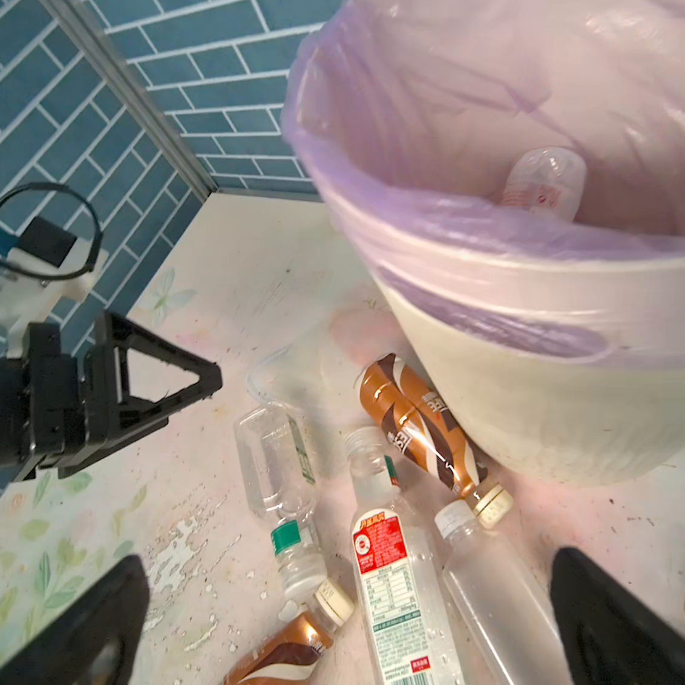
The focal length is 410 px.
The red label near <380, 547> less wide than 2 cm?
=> Nope
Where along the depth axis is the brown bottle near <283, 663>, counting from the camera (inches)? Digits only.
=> 12.6
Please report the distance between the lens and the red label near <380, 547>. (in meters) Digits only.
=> 0.319
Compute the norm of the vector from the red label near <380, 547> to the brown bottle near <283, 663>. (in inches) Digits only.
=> 4.5
